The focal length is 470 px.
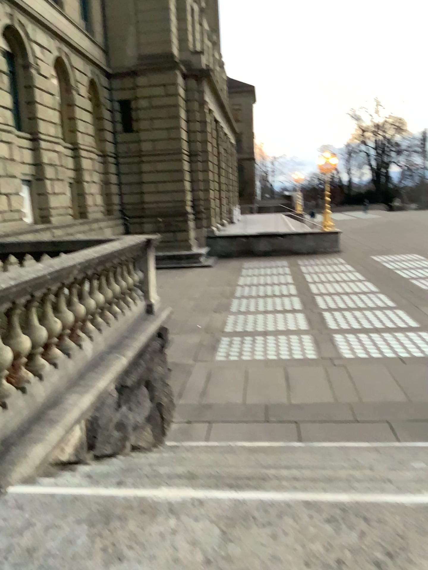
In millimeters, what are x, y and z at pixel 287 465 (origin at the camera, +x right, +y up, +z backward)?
(611, -1532, -3879)

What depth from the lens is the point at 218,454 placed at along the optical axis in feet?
14.0

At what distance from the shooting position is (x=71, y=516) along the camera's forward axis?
238 cm

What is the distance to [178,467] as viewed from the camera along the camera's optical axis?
12.5 feet

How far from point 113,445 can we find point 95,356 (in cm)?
87

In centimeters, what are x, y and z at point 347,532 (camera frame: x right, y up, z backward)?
(62, -116, -217)

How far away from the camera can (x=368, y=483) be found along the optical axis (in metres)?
3.37

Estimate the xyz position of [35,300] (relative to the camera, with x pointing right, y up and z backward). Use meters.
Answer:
(-1.38, -0.17, -3.67)

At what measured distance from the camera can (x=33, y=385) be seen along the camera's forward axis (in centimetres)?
357

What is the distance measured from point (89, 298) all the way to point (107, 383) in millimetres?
893

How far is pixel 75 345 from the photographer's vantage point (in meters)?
4.40

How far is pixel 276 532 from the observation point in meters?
2.18

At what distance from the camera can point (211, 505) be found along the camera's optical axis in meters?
2.40

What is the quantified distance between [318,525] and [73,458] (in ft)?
7.21

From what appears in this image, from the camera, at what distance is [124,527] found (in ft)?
7.51
